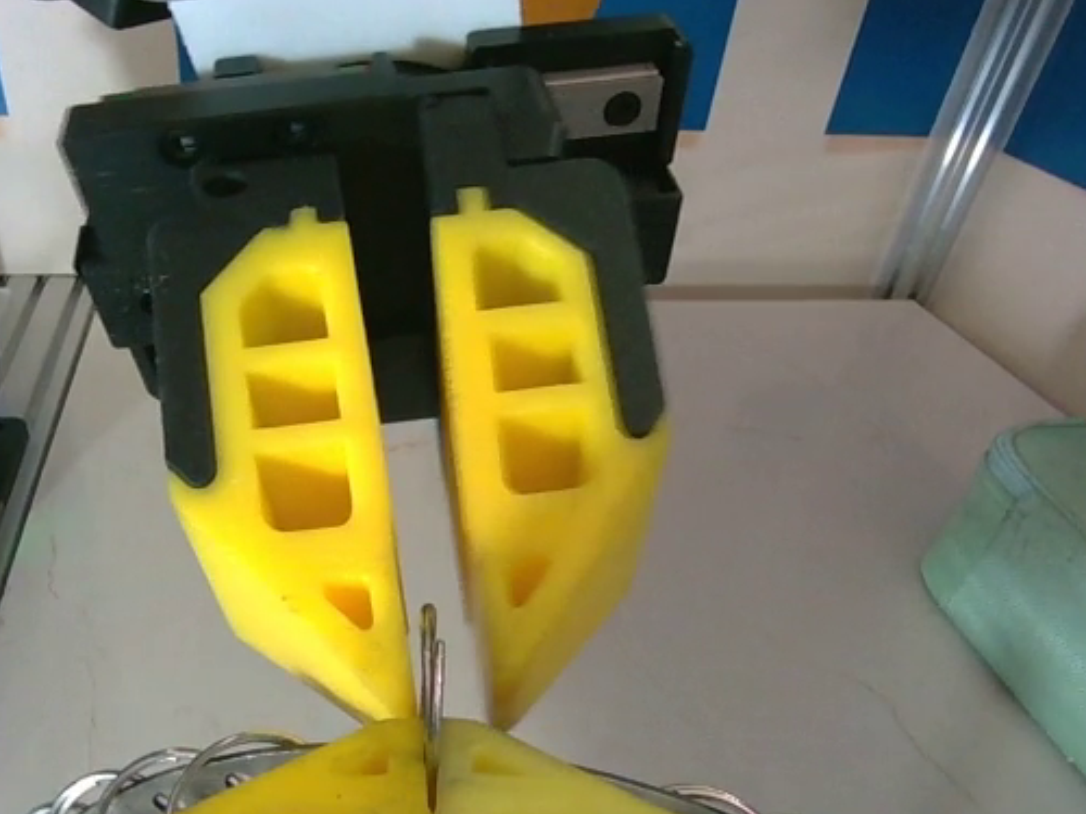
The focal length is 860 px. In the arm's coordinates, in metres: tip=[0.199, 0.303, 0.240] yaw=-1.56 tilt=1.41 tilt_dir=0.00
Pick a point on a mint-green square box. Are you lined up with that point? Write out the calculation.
Mint-green square box: at (1032, 569)
Going straight down, the gripper lands: below the picture
Error right in the picture ≈ 0.290 m
Error up in the picture ≈ 0.229 m
Picture right, in the arm's axes = (cos(yaw), sin(yaw)) = (cos(-1.56), sin(-1.56)) = (0.011, -1.000)
Picture up, in the arm's axes = (-sin(yaw), cos(yaw)) = (1.000, 0.011)
Move = error right × picture right + error up × picture up = 0.290 × (0.011, -1.000) + 0.229 × (1.000, 0.011) = (0.232, -0.287) m
Goal = tip + move = (0.199, 0.303) + (0.232, -0.287) = (0.431, 0.016) m
Length of the move = √(0.232² + (-0.287)²) = 0.369 m
Lined up (within 0.02 m)? 0.369 ≥ 0.02, so no
